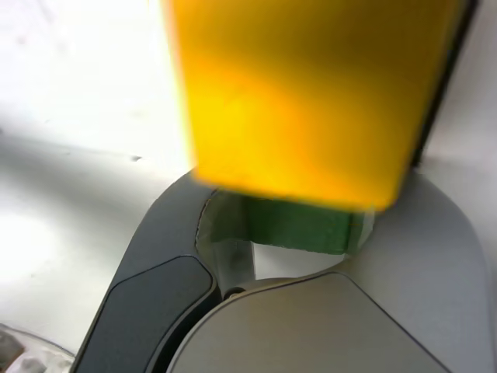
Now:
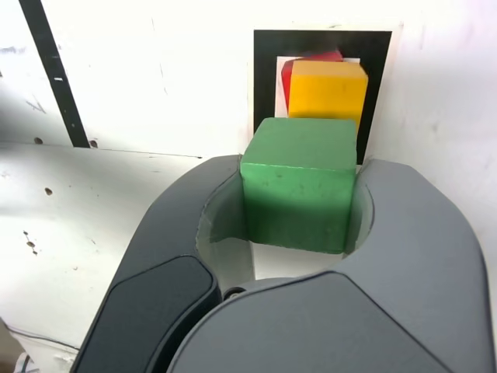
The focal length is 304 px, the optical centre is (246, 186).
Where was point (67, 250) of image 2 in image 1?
[17, 255]
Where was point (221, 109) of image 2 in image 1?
[154, 79]
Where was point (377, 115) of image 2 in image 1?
[452, 96]
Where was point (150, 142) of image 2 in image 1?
[64, 131]
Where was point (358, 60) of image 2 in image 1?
out of view
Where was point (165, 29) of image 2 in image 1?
out of view
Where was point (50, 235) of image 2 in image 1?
out of view
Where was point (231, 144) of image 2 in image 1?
[178, 141]
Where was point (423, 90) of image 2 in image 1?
out of view
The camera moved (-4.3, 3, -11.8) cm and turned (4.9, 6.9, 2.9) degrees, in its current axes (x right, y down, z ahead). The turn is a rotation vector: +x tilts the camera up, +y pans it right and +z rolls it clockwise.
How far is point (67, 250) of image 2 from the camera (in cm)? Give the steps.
Match in image 1: (17, 255)
Lens distortion: small
With the camera's turn undone = (17, 255) rotated by (-4.9, -6.9, -2.9) degrees = (-49, 306)
Shift in x = -49 - 67 = -116 px
Pixels from centre = -49 - 246 = -295 px
Depth = (focal length × move right - pixels from centre × move ahead) / shift = (304 × (-4.3) - (-295) × (-11.8)) / (-116) = (-1307.2 - 3481) / (-116) = -4788.2 / (-116) = 41.3 cm
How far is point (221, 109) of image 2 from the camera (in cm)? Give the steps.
Match in image 1: (154, 79)
Lens distortion: small
With the camera's turn undone = (154, 79) rotated by (-4.9, -6.9, -2.9) degrees = (110, 109)
Shift in x = 110 - 221 = -111 px
Pixels from centre = 110 - 246 = -136 px
Depth = (focal length × move right - pixels from centre × move ahead) / shift = (304 × (-4.3) - (-136) × (-11.8)) / (-111) = (-1307.2 - 1604.8) / (-111) = -2912 / (-111) = 26.2 cm
